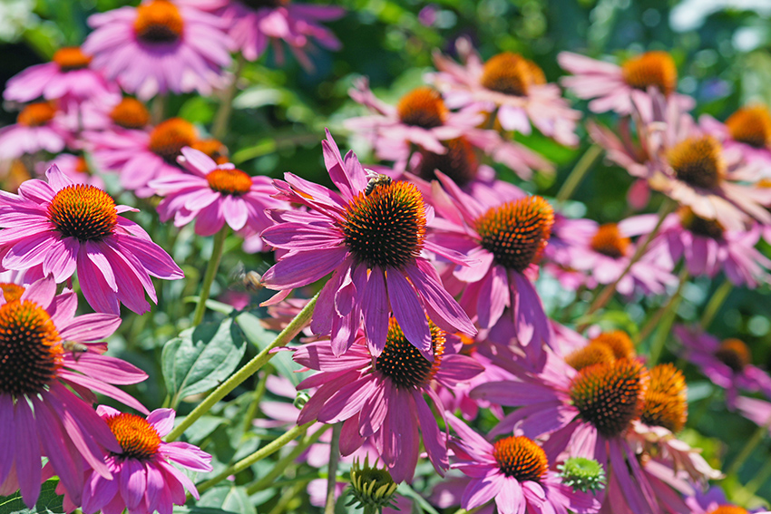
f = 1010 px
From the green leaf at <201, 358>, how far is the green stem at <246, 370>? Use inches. 1.8 inches
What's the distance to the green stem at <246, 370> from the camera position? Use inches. 14.6 inches
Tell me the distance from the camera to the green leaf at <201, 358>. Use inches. 16.2 inches
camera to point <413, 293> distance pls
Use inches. 14.5 inches
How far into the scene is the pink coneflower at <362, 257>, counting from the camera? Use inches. 14.6 inches
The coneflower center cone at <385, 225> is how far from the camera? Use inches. 14.5 inches
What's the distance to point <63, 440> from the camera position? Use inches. 13.4 inches
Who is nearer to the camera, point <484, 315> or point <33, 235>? point <33, 235>
